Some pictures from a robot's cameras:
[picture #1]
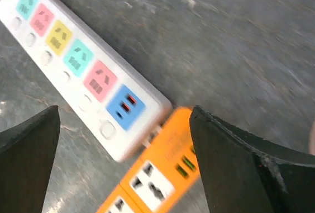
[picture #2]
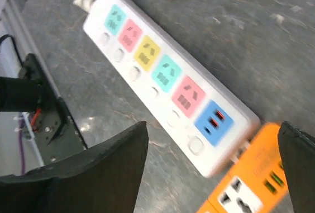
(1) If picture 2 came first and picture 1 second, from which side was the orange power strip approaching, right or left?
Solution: right
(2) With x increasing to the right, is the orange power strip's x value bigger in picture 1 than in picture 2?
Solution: no
